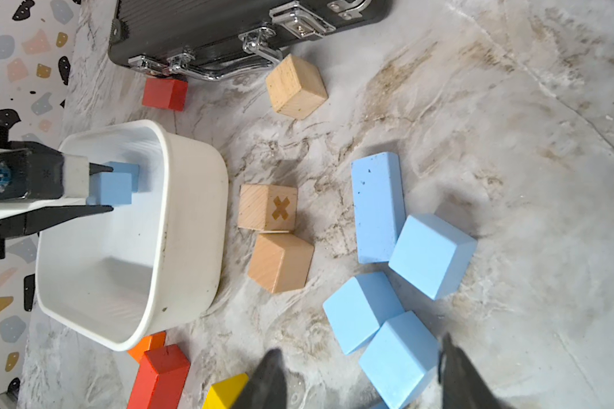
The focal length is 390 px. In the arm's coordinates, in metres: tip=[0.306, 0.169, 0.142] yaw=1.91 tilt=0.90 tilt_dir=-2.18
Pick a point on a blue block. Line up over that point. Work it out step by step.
Blue block: at (378, 185)
Going straight down, the gripper lands at: (516, 306)
Offset right in the picture ~ -0.072 m
Offset up in the picture ~ 0.061 m
Picture right, in the arm's axes = (cos(yaw), sin(yaw)) = (cos(1.91), sin(1.91)) = (-0.333, 0.943)
Picture up, in the arm's axes = (-sin(yaw), cos(yaw)) = (-0.943, -0.333)
Move = offset right * picture right + offset up * picture up = -0.072 * (-0.333, 0.943) + 0.061 * (-0.943, -0.333) = (-0.034, -0.088) m
New position = tip + move = (0.306, 0.169) + (-0.034, -0.088) = (0.272, 0.081) m
Length of the move = sqrt((-0.034)**2 + (-0.088)**2) = 0.094 m
Lined up already (within 0.02 m)? 0.094 >= 0.02, so no
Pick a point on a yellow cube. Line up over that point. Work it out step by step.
Yellow cube: at (221, 391)
Going straight down, the gripper lands at: (516, 306)
Offset right in the picture ~ -0.200 m
Offset up in the picture ~ -0.067 m
Picture right, in the arm's axes = (cos(yaw), sin(yaw)) = (cos(1.91), sin(1.91)) = (-0.333, 0.943)
Picture up, in the arm's axes = (-sin(yaw), cos(yaw)) = (-0.943, -0.333)
Move = offset right * picture right + offset up * picture up = -0.200 * (-0.333, 0.943) + (-0.067) * (-0.943, -0.333) = (0.130, -0.166) m
New position = tip + move = (0.306, 0.169) + (0.130, -0.166) = (0.436, 0.003) m
Length of the move = sqrt(0.130**2 + (-0.166)**2) = 0.211 m
Lined up already (within 0.02 m)? 0.211 >= 0.02, so no
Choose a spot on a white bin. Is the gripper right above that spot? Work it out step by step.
White bin: at (129, 264)
Going straight down, the gripper lands at: (516, 306)
Offset right in the picture ~ -0.399 m
Offset up in the picture ~ 0.007 m
Picture right, in the arm's axes = (cos(yaw), sin(yaw)) = (cos(1.91), sin(1.91)) = (-0.333, 0.943)
Picture up, in the arm's axes = (-sin(yaw), cos(yaw)) = (-0.943, -0.333)
Move = offset right * picture right + offset up * picture up = -0.399 * (-0.333, 0.943) + 0.007 * (-0.943, -0.333) = (0.126, -0.379) m
New position = tip + move = (0.306, 0.169) + (0.126, -0.379) = (0.432, -0.210) m
Length of the move = sqrt(0.126**2 + (-0.379)**2) = 0.399 m
Lined up (within 0.02 m)? 0.399 >= 0.02, so no
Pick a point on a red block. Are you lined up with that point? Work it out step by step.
Red block: at (163, 365)
Going straight down, the gripper lands at: (516, 306)
Offset right in the picture ~ -0.285 m
Offset up in the picture ~ -0.065 m
Picture right, in the arm's axes = (cos(yaw), sin(yaw)) = (cos(1.91), sin(1.91)) = (-0.333, 0.943)
Picture up, in the arm's axes = (-sin(yaw), cos(yaw)) = (-0.943, -0.333)
Move = offset right * picture right + offset up * picture up = -0.285 * (-0.333, 0.943) + (-0.065) * (-0.943, -0.333) = (0.156, -0.247) m
New position = tip + move = (0.306, 0.169) + (0.156, -0.247) = (0.462, -0.078) m
Length of the move = sqrt(0.156**2 + (-0.247)**2) = 0.292 m
Lined up (within 0.02 m)? 0.292 >= 0.02, so no
